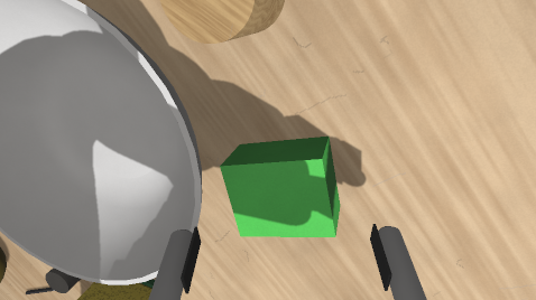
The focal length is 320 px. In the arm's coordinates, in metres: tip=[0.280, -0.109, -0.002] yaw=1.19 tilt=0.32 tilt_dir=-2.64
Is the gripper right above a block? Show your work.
Block: at (283, 188)
Where the gripper would land: (291, 216)
Offset right in the picture ≈ -0.004 m
Offset up in the picture ≈ 0.015 m
Picture right, in the arm's axes = (cos(yaw), sin(yaw)) = (cos(1.19), sin(1.19)) = (0.372, 0.928)
Picture up, in the arm's axes = (-sin(yaw), cos(yaw)) = (-0.928, 0.372)
Move = offset right * picture right + offset up * picture up = -0.004 * (0.372, 0.928) + 0.015 * (-0.928, 0.372) = (-0.015, 0.002) m
Goal = tip + move = (0.280, -0.109) + (-0.015, 0.002) = (0.265, -0.107) m
Distance to move = sqrt((-0.015)^2 + 0.002^2) = 0.015 m
Lined up (within 0.02 m)? 0.015 < 0.02, so yes
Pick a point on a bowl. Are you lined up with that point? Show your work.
Bowl: at (85, 140)
Where the gripper would land: (291, 216)
Offset right in the picture ≈ -0.134 m
Offset up in the picture ≈ 0.018 m
Picture right, in the arm's axes = (cos(yaw), sin(yaw)) = (cos(1.19), sin(1.19)) = (0.372, 0.928)
Picture up, in the arm's axes = (-sin(yaw), cos(yaw)) = (-0.928, 0.372)
Move = offset right * picture right + offset up * picture up = -0.134 * (0.372, 0.928) + 0.018 * (-0.928, 0.372) = (-0.067, -0.118) m
Goal = tip + move = (0.280, -0.109) + (-0.067, -0.118) = (0.213, -0.227) m
Distance to move = sqrt((-0.067)^2 + (-0.118)^2) = 0.136 m
Lined up (within 0.02 m)? 0.136 >= 0.02, so no
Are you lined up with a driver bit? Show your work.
Driver bit: at (39, 290)
Where the gripper would land: (291, 216)
Offset right in the picture ≈ -0.231 m
Offset up in the picture ≈ -0.133 m
Picture right, in the arm's axes = (cos(yaw), sin(yaw)) = (cos(1.19), sin(1.19)) = (0.372, 0.928)
Picture up, in the arm's axes = (-sin(yaw), cos(yaw)) = (-0.928, 0.372)
Move = offset right * picture right + offset up * picture up = -0.231 * (0.372, 0.928) + (-0.133) * (-0.928, 0.372) = (0.037, -0.264) m
Goal = tip + move = (0.280, -0.109) + (0.037, -0.264) = (0.317, -0.373) m
Distance to move = sqrt(0.037^2 + (-0.264)^2) = 0.267 m
Lined up (within 0.02 m)? 0.267 >= 0.02, so no
